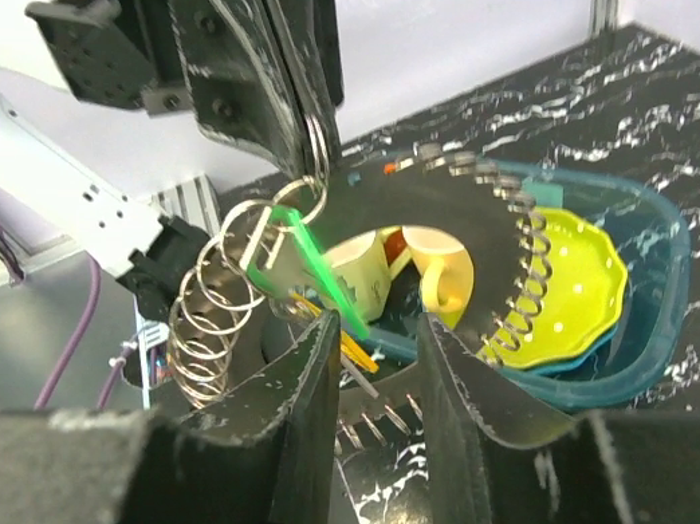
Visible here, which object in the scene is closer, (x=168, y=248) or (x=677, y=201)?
(x=168, y=248)

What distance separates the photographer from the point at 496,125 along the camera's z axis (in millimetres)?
740

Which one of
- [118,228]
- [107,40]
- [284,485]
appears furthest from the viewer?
[118,228]

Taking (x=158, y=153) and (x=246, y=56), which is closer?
(x=246, y=56)

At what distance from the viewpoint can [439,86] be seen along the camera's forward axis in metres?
0.865

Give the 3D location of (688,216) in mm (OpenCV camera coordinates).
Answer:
(372, -50, 549)

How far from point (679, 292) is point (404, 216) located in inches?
13.92

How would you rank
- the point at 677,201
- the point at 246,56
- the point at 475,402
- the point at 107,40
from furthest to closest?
the point at 677,201, the point at 107,40, the point at 246,56, the point at 475,402

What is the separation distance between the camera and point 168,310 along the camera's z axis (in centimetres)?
52.1

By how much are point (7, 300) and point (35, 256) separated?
0.078 meters

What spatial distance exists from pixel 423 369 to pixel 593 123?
0.676 meters

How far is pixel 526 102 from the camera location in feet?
2.491

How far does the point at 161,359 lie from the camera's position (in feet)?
2.007

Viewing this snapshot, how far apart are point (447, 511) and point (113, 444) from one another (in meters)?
0.072

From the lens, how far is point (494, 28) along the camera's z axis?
83.3 centimetres

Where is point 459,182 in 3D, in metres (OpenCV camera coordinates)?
(0.033, -0.024, 0.154)

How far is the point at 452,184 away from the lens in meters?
0.155

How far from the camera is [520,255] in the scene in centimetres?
17.0

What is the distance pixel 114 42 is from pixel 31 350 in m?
0.529

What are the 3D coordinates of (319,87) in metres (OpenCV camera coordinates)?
(-0.008, -0.049, 0.149)

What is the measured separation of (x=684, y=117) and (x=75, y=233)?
724mm

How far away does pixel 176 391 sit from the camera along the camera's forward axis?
0.571m

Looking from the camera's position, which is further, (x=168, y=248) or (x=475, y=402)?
(x=168, y=248)
